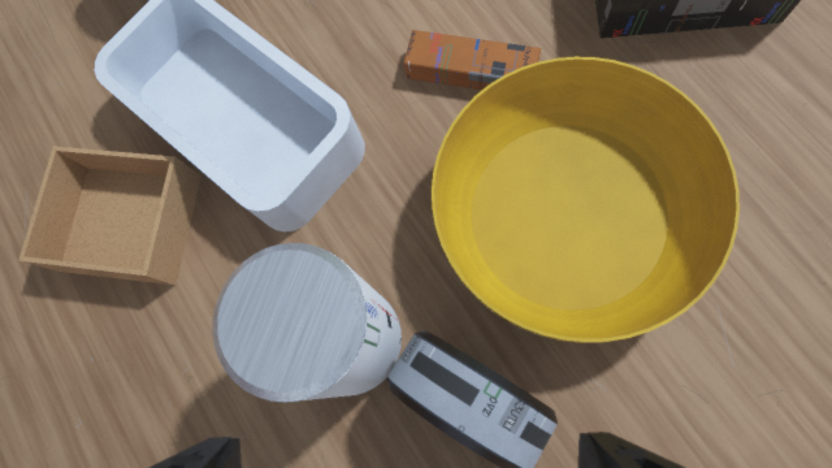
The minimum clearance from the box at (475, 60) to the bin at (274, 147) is 2.0 in.
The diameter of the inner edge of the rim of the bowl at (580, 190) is 6.2 in.
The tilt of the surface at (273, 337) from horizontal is 0°.
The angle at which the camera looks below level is 74°.
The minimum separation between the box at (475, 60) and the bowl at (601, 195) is 0.5 in.
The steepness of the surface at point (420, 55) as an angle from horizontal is 0°.
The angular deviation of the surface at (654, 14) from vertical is 0°.
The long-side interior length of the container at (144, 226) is 3.1 in.
